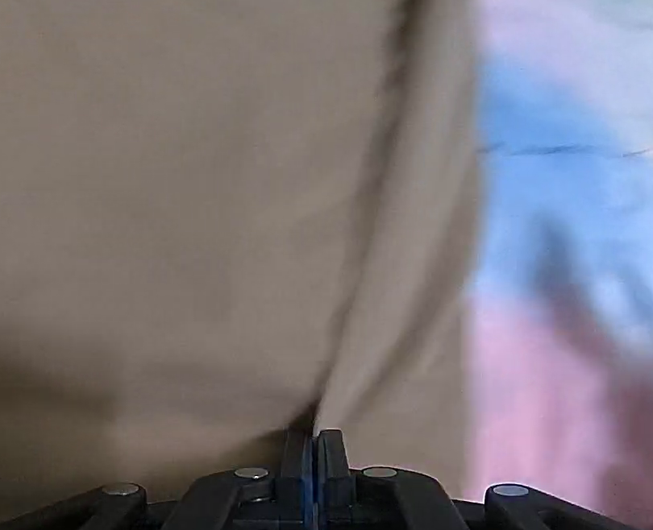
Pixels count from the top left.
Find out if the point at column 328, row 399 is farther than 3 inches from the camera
Yes.
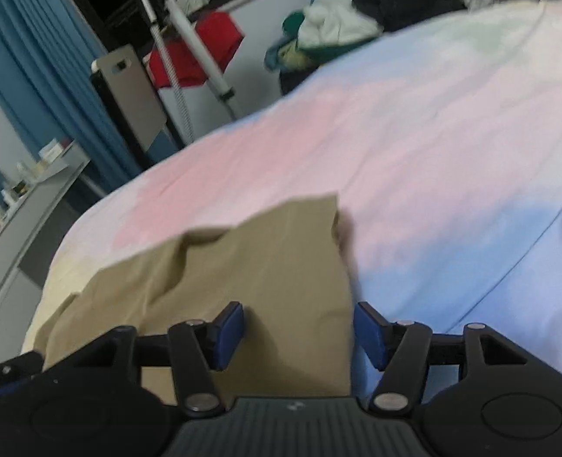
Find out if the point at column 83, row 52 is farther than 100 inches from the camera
No.
